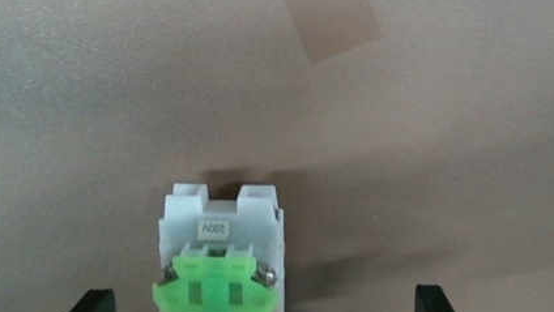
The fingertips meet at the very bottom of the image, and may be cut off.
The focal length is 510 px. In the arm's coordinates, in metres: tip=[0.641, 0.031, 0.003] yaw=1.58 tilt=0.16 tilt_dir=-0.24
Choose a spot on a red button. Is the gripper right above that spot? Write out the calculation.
Red button: at (216, 289)
Spot straight below the gripper: (268, 297)
Gap right in the image ≈ -0.014 m
Gap up in the image ≈ 0.013 m
Image right, in the arm's axes = (cos(yaw), sin(yaw)) = (cos(1.58), sin(1.58)) = (-0.009, 1.000)
Image up, in the arm's axes = (-sin(yaw), cos(yaw)) = (-1.000, -0.009)
Move = gap right * image right + gap up * image up = -0.014 * (-0.009, 1.000) + 0.013 * (-1.000, -0.009) = (-0.013, -0.014) m
Target = tip + move = (0.641, 0.031) + (-0.013, -0.014) = (0.628, 0.017) m
Distance to move = sqrt((-0.013)^2 + (-0.014)^2) = 0.019 m
Lined up (within 0.02 m)? 0.019 < 0.02, so yes
